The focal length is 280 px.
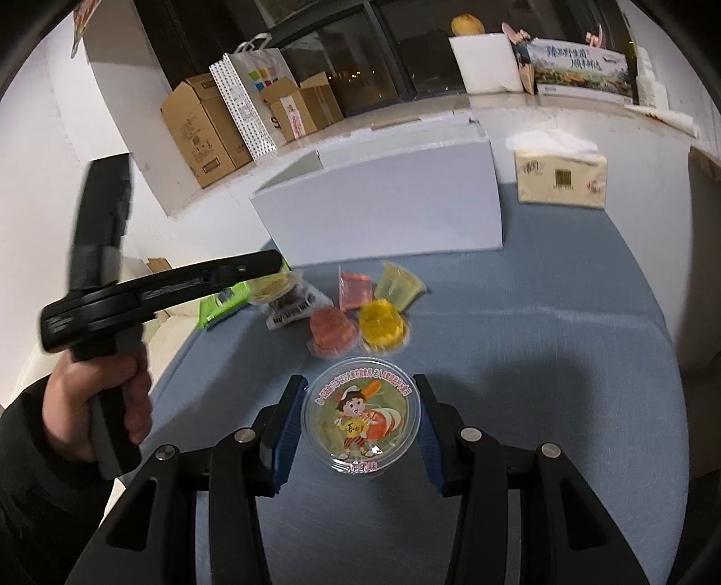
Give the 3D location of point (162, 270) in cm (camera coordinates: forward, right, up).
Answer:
(105.7, -90.2, 19.1)

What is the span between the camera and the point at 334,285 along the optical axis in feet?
1.041

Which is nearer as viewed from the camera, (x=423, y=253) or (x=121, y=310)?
(x=121, y=310)

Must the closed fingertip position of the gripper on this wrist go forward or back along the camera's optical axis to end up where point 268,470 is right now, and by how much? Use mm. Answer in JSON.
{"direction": "back", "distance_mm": 63}

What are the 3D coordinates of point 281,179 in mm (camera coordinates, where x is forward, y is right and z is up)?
(365, -108, 194)

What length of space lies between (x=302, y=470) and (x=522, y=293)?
228 millimetres

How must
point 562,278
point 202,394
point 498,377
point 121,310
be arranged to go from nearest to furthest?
point 121,310 < point 498,377 < point 562,278 < point 202,394

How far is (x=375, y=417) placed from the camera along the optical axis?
97mm

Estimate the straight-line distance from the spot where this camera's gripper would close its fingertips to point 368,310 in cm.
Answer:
10.2

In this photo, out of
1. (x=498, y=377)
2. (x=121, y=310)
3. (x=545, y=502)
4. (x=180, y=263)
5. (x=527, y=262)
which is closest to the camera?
(x=545, y=502)

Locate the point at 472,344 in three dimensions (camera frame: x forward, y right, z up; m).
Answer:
(0.198, 0.090, -0.025)

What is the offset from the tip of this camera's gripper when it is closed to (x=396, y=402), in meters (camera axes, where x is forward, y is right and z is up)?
(-0.029, 0.015, 0.002)

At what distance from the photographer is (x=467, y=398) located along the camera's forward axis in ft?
0.556

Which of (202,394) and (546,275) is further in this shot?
(202,394)

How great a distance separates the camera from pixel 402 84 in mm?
686

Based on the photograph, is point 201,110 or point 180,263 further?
point 180,263

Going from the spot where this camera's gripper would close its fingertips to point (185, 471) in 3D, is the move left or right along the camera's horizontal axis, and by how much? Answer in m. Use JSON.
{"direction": "left", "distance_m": 0.052}

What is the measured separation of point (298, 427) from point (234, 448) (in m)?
0.033

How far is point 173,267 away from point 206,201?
1.734ft

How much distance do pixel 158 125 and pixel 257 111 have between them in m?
0.406

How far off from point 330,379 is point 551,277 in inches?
8.78

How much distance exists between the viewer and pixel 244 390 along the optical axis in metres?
0.247

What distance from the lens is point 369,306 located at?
8.86 inches

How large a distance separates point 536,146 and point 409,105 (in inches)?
20.99

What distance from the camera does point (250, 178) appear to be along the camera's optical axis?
1.780 ft

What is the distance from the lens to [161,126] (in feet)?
2.094

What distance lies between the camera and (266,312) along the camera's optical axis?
0.317 m
